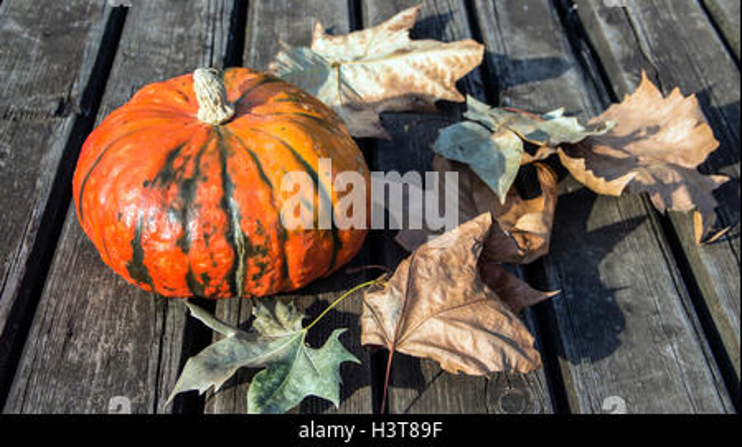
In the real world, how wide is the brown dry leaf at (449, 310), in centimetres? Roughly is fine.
About 11 cm.
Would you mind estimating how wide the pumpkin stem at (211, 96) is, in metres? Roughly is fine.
About 0.02 m.
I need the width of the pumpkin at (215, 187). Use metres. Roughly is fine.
About 0.19 m.
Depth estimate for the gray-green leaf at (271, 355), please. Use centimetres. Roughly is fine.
About 65 cm.
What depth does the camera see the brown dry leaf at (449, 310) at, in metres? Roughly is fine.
About 0.65 m.
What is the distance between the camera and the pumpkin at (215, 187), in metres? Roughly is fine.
About 0.63 m.
